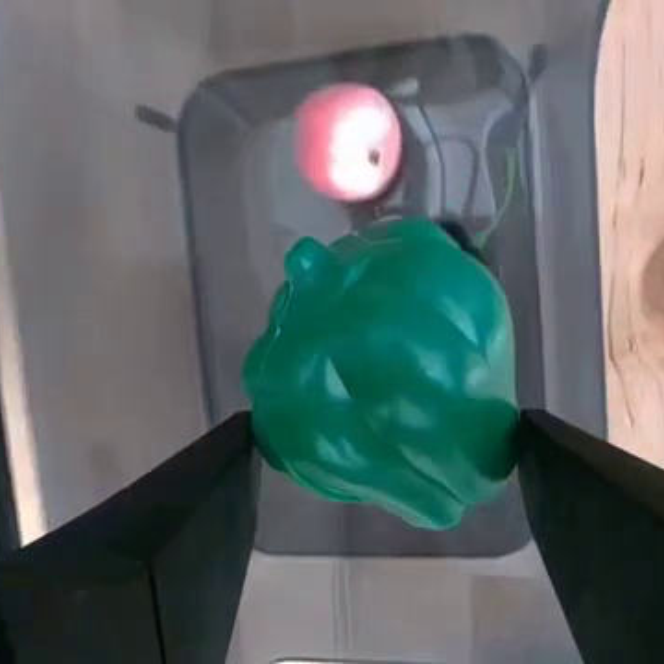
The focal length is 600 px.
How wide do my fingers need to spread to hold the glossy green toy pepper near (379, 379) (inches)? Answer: 1.7in
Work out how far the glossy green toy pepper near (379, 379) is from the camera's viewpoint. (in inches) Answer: 3.5in
